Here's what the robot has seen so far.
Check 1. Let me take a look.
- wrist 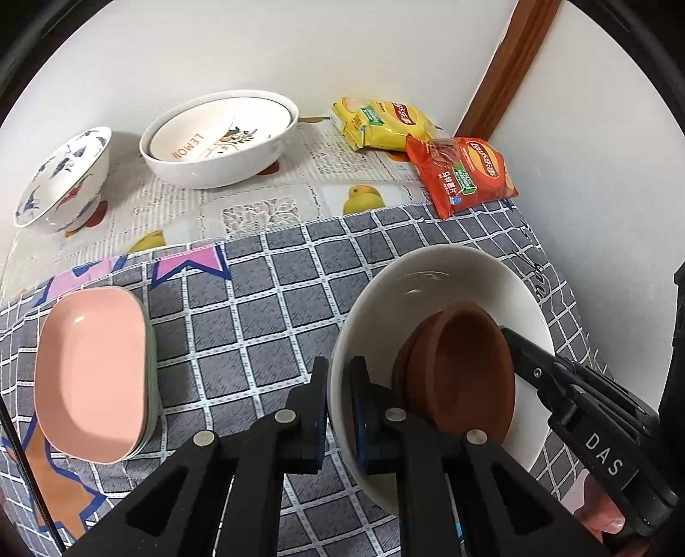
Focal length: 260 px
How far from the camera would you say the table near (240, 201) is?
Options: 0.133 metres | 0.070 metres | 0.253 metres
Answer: 0.253 metres
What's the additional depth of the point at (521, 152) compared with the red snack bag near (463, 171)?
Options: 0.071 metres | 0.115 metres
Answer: 0.115 metres
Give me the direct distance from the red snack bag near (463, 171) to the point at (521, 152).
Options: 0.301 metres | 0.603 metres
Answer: 0.301 metres
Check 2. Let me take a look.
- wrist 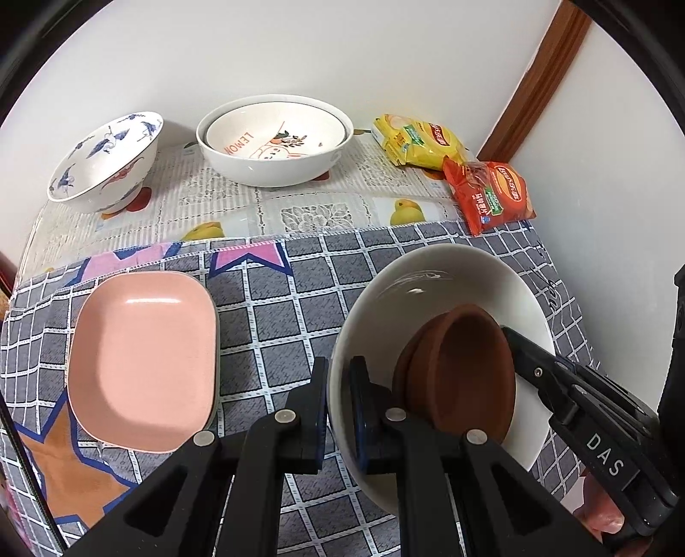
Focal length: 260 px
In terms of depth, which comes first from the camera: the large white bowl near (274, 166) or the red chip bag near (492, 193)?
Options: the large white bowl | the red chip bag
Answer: the large white bowl
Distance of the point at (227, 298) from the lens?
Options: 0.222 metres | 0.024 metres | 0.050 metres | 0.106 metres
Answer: 0.222 metres
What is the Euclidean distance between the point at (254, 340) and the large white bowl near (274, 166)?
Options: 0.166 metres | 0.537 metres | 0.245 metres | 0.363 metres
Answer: 0.166 metres
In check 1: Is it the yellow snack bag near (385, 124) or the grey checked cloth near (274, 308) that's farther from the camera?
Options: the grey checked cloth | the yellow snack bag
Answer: the yellow snack bag
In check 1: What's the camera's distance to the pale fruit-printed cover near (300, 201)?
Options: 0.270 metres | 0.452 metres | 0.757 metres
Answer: 0.270 metres
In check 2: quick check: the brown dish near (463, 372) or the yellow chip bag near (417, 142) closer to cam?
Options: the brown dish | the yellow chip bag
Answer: the brown dish
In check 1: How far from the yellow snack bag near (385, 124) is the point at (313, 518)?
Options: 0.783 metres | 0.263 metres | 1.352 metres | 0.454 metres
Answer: 0.454 metres
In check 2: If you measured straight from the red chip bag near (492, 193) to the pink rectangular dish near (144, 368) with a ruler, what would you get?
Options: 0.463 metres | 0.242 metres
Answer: 0.463 metres
